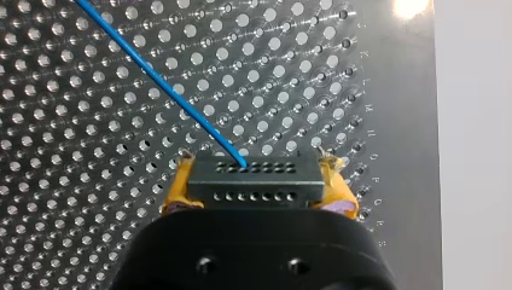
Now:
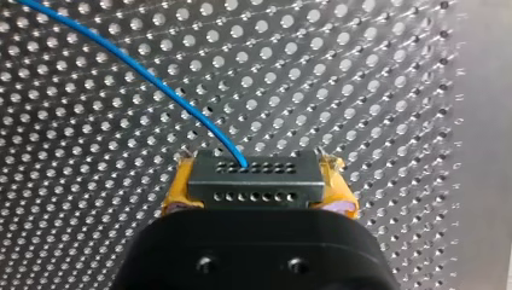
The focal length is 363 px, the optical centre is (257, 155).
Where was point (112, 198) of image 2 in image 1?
[23, 245]
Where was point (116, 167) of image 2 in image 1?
[26, 210]
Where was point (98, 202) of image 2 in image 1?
[8, 249]
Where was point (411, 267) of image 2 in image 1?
out of view
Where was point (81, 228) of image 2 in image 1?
out of view
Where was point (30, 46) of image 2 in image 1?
out of view
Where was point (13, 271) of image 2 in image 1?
out of view
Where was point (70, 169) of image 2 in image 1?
out of view
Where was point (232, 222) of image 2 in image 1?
on the gripper
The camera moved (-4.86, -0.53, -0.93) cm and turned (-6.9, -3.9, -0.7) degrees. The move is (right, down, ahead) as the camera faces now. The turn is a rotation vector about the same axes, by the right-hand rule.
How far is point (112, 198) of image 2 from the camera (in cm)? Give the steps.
Match in image 1: (23, 245)
Lens distortion: small
With the camera's turn undone = (23, 245) rotated by (6.9, 3.9, 0.7) degrees = (60, 195)
Disparity in x = 60 - 112 = -52 px
Pixels from centre = 60 - 257 = -197 px
Depth = (focal length × move right - pixels from centre × move ahead) / disparity = (363 × (-4.86) - (-197) × (-0.93)) / (-52) = (-1764.18 - 183.21) / (-52) = -1947.39 / (-52) = 37.4 cm
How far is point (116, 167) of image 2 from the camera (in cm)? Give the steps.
Match in image 1: (26, 210)
Lens distortion: small
With the camera's turn undone = (26, 210) rotated by (6.9, 3.9, 0.7) degrees = (61, 162)
Disparity in x = 61 - 116 = -55 px
Pixels from centre = 61 - 257 = -196 px
Depth = (focal length × move right - pixels from centre × move ahead) / disparity = (363 × (-4.86) - (-196) × (-0.93)) / (-55) = (-1764.18 - 182.28) / (-55) = -1946.46 / (-55) = 35.4 cm
